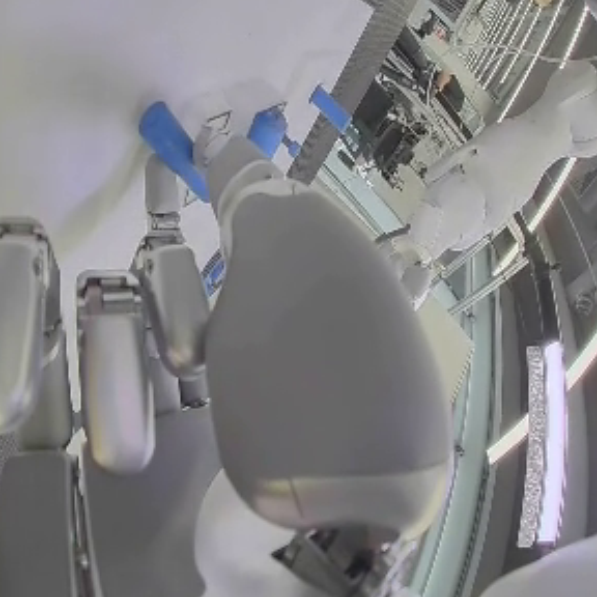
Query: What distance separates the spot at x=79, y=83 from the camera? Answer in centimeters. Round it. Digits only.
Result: 6
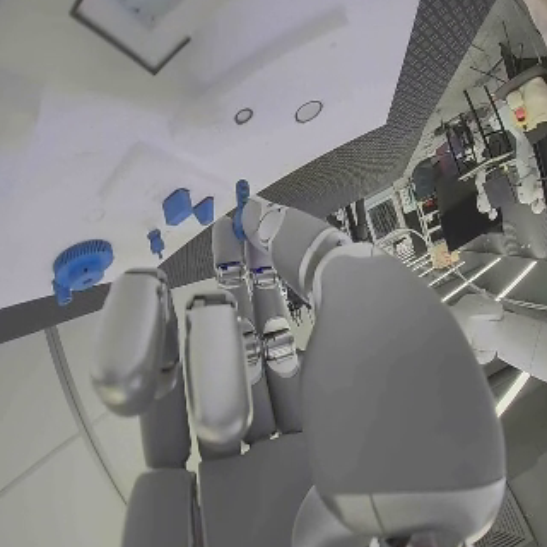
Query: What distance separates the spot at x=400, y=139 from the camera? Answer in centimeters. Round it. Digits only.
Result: 30
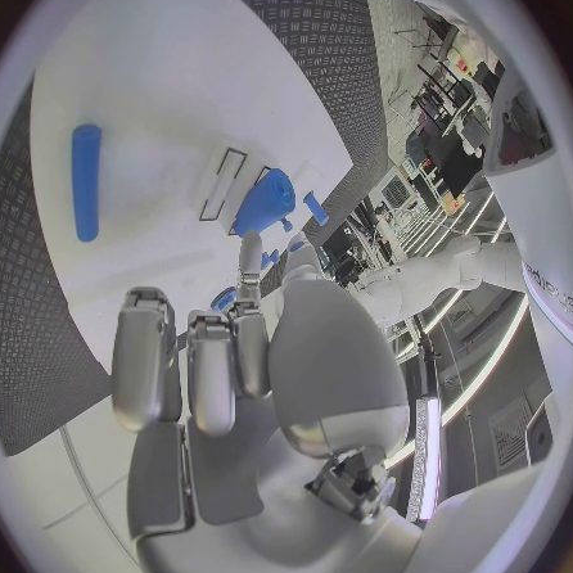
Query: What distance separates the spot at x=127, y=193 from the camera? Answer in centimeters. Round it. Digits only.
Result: 7
